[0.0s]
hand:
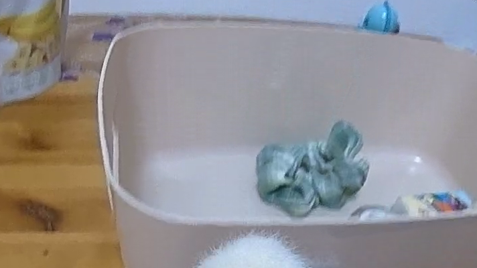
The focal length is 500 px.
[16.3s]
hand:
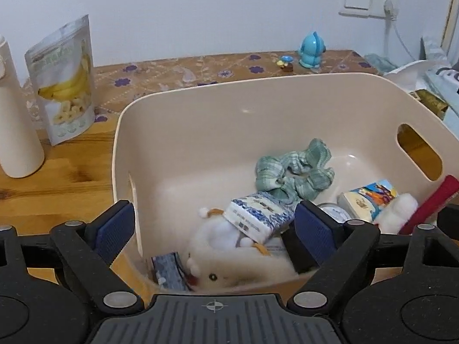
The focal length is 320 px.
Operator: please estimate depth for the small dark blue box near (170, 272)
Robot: From where the picture was taken, the small dark blue box near (170, 272) is about 24.5 cm away.
